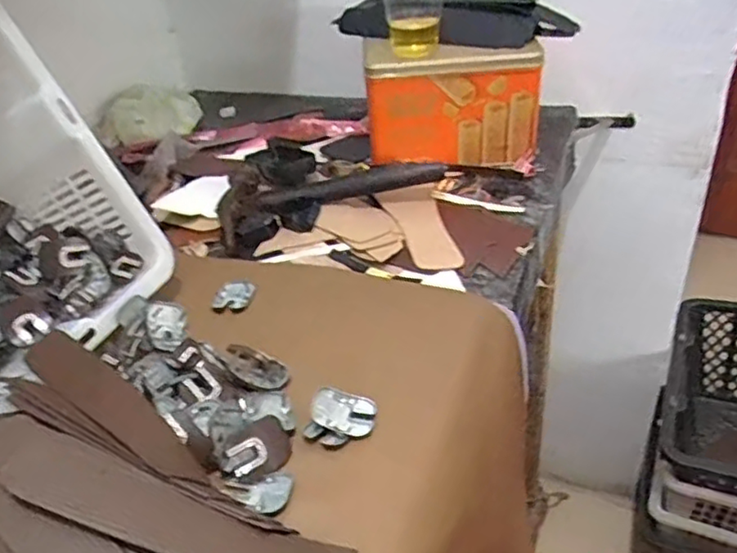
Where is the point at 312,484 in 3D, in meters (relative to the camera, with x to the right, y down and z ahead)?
(-0.032, 0.117, 0.360)

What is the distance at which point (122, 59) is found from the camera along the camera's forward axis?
1.04 meters

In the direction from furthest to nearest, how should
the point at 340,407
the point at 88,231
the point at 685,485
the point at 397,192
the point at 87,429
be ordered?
the point at 685,485 → the point at 397,192 → the point at 88,231 → the point at 340,407 → the point at 87,429

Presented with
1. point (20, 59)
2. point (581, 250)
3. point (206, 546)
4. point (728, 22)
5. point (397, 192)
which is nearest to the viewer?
point (206, 546)

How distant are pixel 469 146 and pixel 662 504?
62.3 cm

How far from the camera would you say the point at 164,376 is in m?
0.41

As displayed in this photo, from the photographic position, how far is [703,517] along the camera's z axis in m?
0.92

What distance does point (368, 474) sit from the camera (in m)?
0.37

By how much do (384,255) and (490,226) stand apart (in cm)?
11.9

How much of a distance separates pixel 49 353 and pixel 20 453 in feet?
0.39

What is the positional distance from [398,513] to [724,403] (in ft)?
3.40

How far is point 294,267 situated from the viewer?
0.56 meters

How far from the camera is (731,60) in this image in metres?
0.76

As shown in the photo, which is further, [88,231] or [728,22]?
[728,22]

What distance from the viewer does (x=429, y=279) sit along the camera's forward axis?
56.2cm

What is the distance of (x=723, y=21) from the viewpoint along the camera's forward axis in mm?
794

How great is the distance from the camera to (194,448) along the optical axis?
366 mm

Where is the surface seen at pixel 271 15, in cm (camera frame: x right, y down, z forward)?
(-14.7, -39.7, 97.4)

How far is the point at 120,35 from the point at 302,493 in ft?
2.98

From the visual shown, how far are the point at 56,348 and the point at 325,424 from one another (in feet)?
0.62

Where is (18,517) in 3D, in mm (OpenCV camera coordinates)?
(-165, 114, 302)

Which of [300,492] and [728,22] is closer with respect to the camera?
[300,492]
